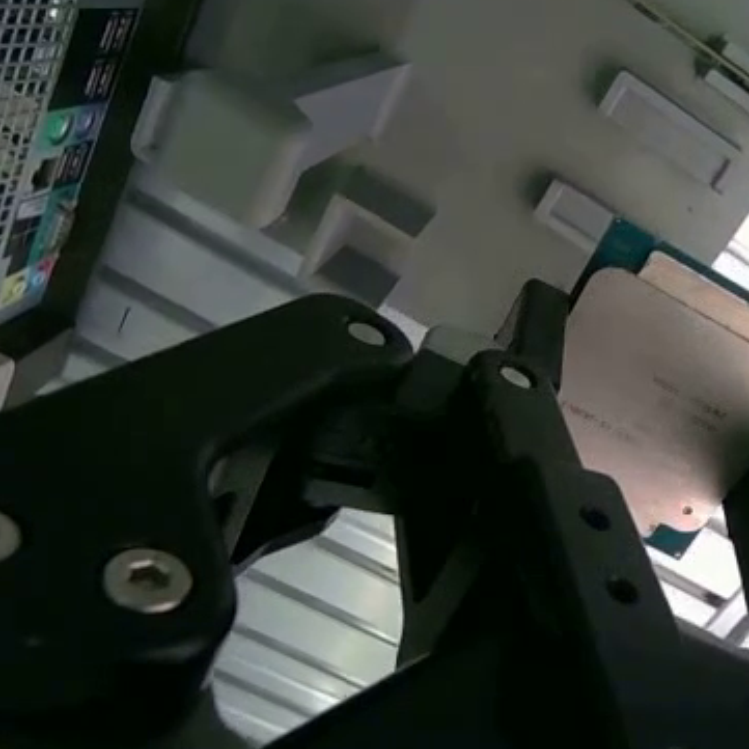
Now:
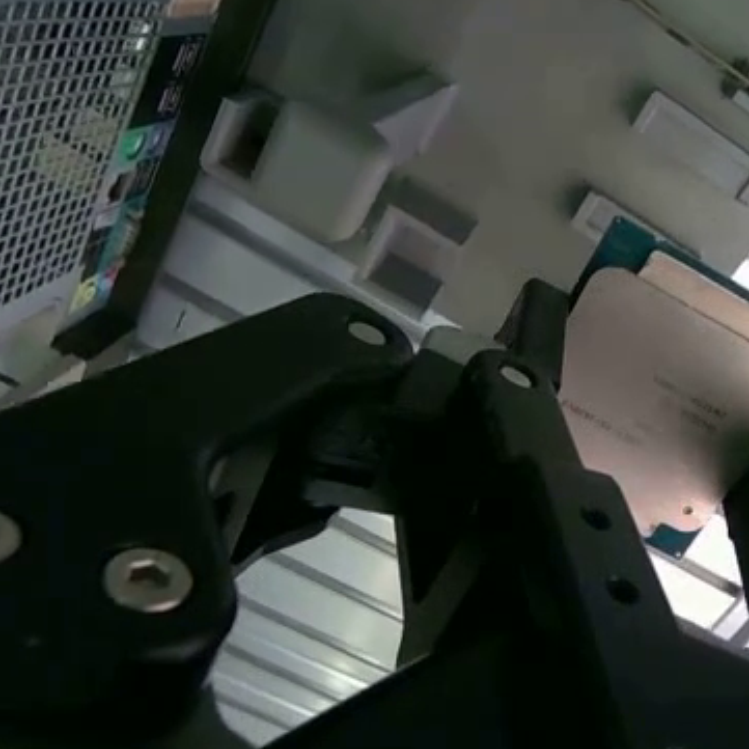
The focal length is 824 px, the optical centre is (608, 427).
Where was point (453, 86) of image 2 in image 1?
[406, 65]
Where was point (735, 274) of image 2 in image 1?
[712, 268]
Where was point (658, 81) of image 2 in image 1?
[626, 61]
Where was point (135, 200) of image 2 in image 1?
[67, 188]
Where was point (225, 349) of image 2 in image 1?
on the gripper
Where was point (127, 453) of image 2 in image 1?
on the gripper
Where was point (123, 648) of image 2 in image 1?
on the gripper
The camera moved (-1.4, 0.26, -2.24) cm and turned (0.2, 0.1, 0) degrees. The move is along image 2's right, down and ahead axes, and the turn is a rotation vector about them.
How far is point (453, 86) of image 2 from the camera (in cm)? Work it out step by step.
In image 1: (406, 65)
Lens distortion: small
Without the rotation = (406, 65) rotated by (-0.2, -0.1, 0) degrees = (405, 68)
Parallax in x = 405 - 453 = -48 px
Pixels from centre = 405 - 608 = -203 px
Depth = (focal length · move right - pixels from centre · move ahead) / parallax = (824 · (-1.4) - (-203) · (-2.24)) / (-48) = (-1153.6 - 454.72) / (-48) = -1608.32 / (-48) = 33.5 cm
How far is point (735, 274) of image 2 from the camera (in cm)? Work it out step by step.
In image 1: (712, 268)
Lens distortion: small
Without the rotation = (712, 268) rotated by (-0.2, -0.1, 0) degrees = (710, 271)
Parallax in x = 710 - 735 = -25 px
Pixels from centre = 710 - 608 = 102 px
Depth = (focal length · move right - pixels from centre · move ahead) / parallax = (824 · (-1.4) - 102 · (-2.24)) / (-25) = (-1153.6 - (-228.48)) / (-25) = -925.12 / (-25) = 37.0 cm
